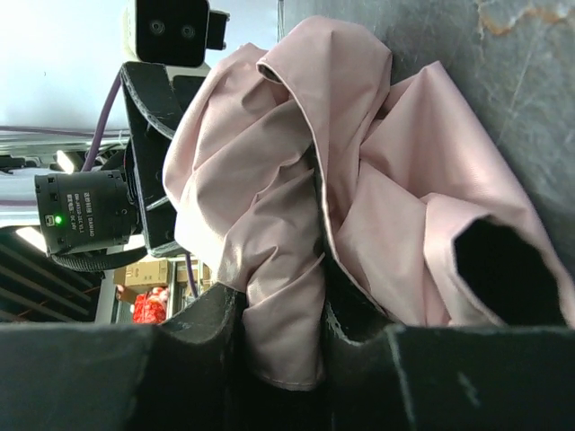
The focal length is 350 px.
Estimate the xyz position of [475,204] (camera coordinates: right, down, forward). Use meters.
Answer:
(0.038, -0.003, 0.070)

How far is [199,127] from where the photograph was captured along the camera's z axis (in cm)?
9.8

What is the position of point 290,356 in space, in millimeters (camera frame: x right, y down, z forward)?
(1, 34, 86)

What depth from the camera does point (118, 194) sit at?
0.785ft

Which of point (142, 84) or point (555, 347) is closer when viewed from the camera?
point (555, 347)

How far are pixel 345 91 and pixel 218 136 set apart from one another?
0.118ft

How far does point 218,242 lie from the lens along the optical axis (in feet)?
0.302

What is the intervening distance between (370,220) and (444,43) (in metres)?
0.045

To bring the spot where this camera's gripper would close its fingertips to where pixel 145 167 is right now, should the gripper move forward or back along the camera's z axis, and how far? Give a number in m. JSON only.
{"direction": "forward", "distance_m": 0.026}

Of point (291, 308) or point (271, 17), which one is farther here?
point (271, 17)

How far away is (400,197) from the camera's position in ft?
0.271

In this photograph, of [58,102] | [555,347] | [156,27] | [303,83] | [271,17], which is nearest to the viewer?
[555,347]

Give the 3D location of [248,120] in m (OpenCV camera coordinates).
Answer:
(-0.010, -0.025, 0.093)

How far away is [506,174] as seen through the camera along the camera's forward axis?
6.3cm

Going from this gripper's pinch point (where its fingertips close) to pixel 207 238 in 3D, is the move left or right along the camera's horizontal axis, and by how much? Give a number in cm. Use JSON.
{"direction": "left", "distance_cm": 1.9}

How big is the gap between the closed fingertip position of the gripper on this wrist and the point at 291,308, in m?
0.064

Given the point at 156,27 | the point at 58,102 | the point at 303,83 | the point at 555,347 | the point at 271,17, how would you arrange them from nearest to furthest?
the point at 555,347 → the point at 303,83 → the point at 156,27 → the point at 271,17 → the point at 58,102

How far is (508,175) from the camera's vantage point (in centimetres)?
6.2

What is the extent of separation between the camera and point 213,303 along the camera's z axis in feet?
0.297

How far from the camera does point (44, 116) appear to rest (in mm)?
688

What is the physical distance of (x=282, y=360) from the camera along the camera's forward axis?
0.282 feet

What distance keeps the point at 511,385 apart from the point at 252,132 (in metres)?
0.075

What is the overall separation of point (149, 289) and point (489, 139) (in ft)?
7.152

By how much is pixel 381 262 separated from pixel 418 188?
0.024 meters

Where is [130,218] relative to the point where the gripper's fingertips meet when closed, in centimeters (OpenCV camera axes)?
(-10.5, -1.6, 9.4)

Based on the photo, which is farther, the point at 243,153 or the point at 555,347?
the point at 243,153

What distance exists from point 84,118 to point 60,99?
5.4 cm
